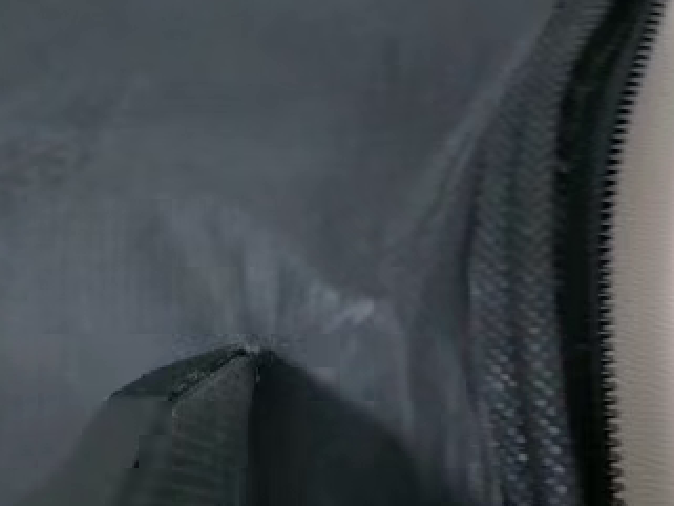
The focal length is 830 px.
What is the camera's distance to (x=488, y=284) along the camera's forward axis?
92 mm

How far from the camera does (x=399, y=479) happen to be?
0.091 meters

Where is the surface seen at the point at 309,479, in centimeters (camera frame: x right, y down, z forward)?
(-0.3, 2.7, 9.7)

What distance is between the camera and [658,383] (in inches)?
3.83

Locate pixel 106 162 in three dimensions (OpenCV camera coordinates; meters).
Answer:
(-0.034, -0.013, 0.127)

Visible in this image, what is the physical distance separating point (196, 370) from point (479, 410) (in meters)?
0.030

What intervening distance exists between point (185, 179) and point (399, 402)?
4.8cm

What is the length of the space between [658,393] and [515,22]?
54mm

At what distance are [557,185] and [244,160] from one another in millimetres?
46

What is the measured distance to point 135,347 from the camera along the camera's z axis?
11.2 centimetres

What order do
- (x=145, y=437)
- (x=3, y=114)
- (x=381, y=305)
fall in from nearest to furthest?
(x=145, y=437) < (x=381, y=305) < (x=3, y=114)

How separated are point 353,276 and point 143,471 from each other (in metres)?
0.041

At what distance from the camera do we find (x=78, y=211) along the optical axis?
0.124 metres

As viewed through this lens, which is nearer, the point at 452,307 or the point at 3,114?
the point at 452,307

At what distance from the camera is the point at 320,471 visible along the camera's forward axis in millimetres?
96

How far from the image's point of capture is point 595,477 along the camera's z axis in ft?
0.265

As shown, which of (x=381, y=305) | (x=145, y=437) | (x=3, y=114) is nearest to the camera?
(x=145, y=437)

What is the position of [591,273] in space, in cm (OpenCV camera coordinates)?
(2.9, 0.2, 9.1)

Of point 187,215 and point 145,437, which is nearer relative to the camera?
point 145,437

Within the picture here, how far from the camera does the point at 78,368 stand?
0.114m

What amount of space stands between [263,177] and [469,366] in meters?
0.043

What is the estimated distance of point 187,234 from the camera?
0.384 ft

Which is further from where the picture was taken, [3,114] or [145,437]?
[3,114]
